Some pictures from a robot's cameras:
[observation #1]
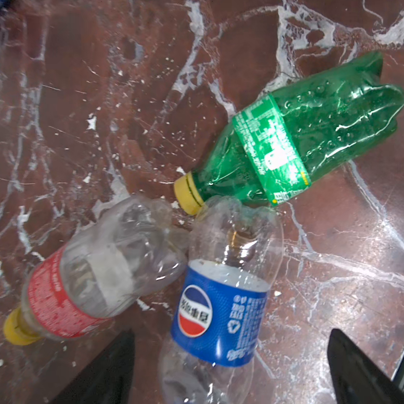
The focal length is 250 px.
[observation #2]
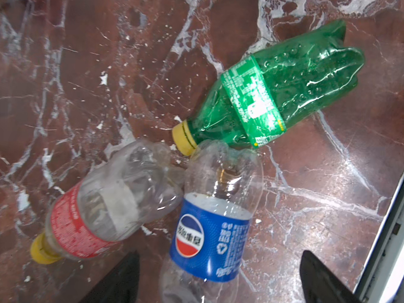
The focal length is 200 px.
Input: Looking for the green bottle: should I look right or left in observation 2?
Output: right
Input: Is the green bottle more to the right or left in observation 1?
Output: right
